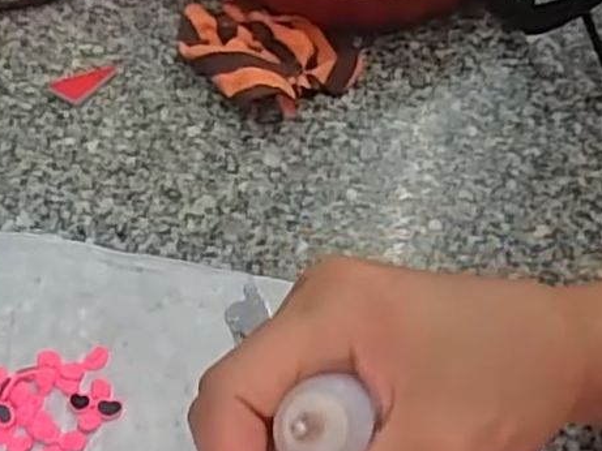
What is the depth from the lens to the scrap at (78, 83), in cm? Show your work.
Edges: (51, 93), (115, 72)
Physical size across the view ≈ 4.1 cm
Apparent size = √((115 - 51)² + (93 - 72)²) = 67 px
Focal length ≈ 820 px
Depth = focal length · physical size / apparent size = 820 · 4.1 / 67 = 50.2 cm
